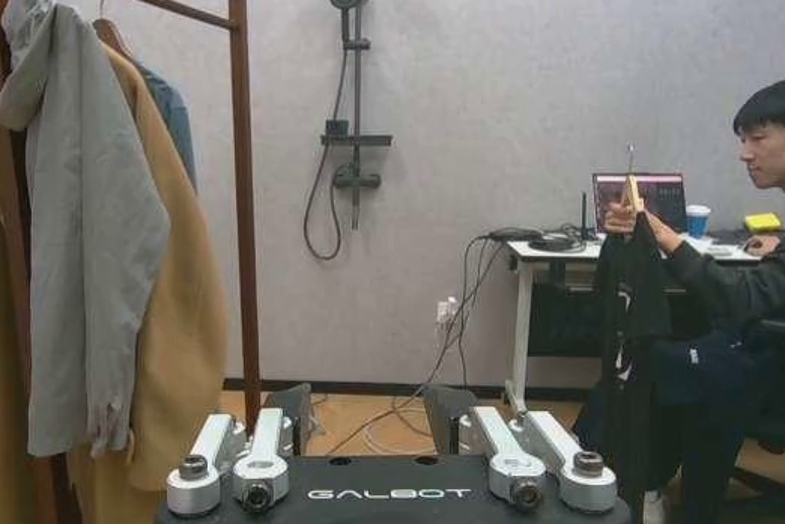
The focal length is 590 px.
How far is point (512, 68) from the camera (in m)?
2.301
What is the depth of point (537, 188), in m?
2.389
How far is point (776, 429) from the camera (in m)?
1.425
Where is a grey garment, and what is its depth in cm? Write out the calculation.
Pixel: (101, 223)
Opposite edges: (63, 4), (111, 449)
Size in the image = √((111 - 63)² + (449 - 4)²) = 448 px
Actual size ≈ 61.2 cm
Depth = focal length × actual size / size in the image = 590 × 61.2 / 448 = 80.6 cm
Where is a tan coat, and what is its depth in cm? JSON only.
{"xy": [181, 351], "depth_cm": 91.0}
